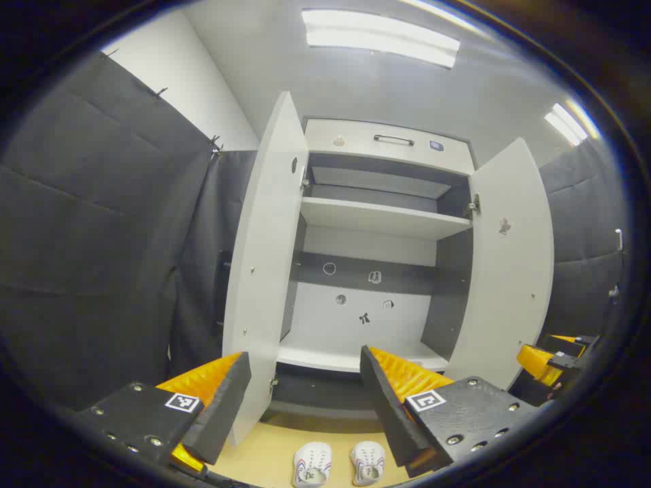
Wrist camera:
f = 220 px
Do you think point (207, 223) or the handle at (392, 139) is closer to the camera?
handle at (392, 139)
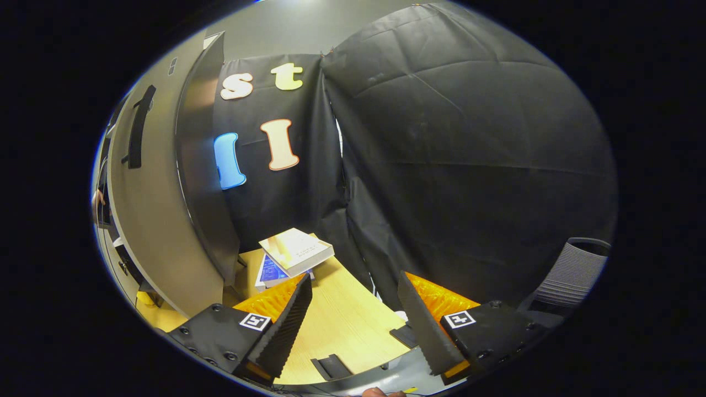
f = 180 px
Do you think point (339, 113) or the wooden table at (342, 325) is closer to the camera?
wooden table at (342, 325)
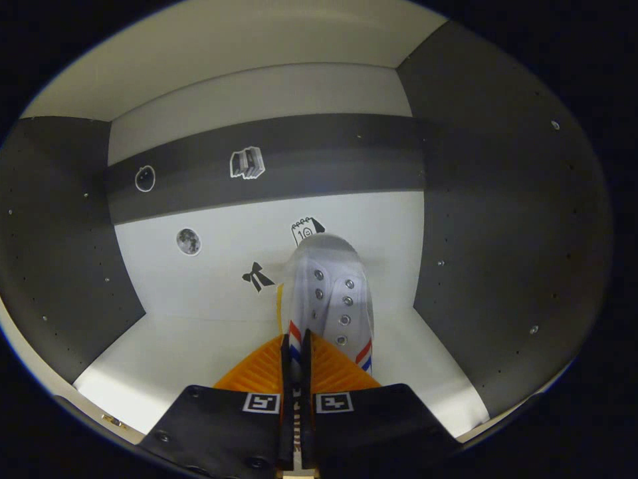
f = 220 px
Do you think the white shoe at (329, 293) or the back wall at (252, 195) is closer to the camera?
white shoe
